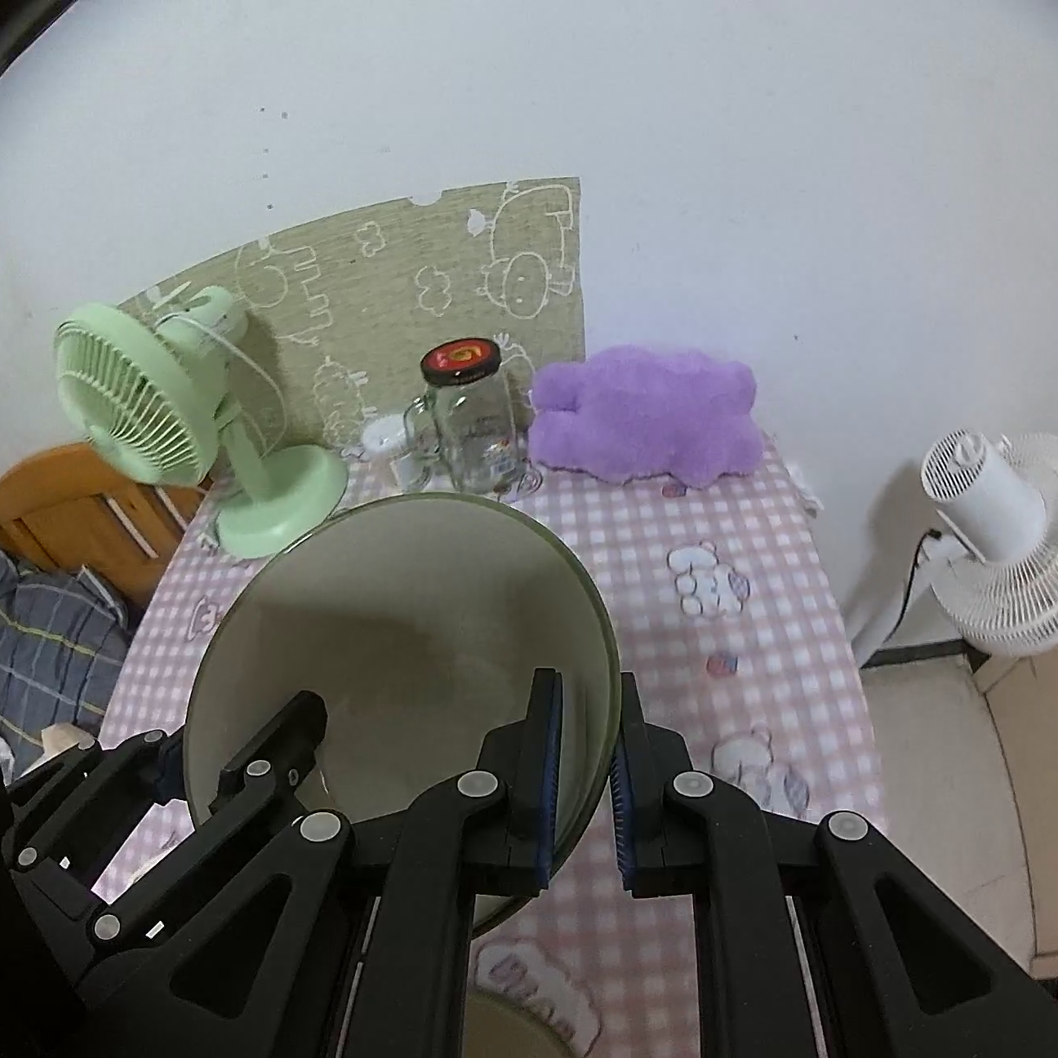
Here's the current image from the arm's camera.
Question: Ranked by vertical place in the image, with rank 1 nearest the top edge, which of the black lid at 454,362 or the white fan at 1002,543 has the lower-numbered rank?
Answer: the black lid

Question: Scanning upward from the bottom edge of the image, which of the white fan at 1002,543 or the black lid at 454,362 do you hit last?
Answer: the black lid

Question: Would the purple plush at 622,414 need a longer hook than the green desk fan at 168,433 to pull it in to the camera?
Answer: yes

Question: Dragging the green desk fan at 168,433 to the left in the image: away from the centre or toward the centre?
Answer: away from the centre

Question: Before grasping, the arm should get the white fan at 1002,543 into the image centre. Should the camera yaw left or right?
Answer: right

Question: If a flashlight at the purple plush at 622,414 were aimed straight at the white fan at 1002,543, which way across the photo would its beam point, right or left?
Answer: right

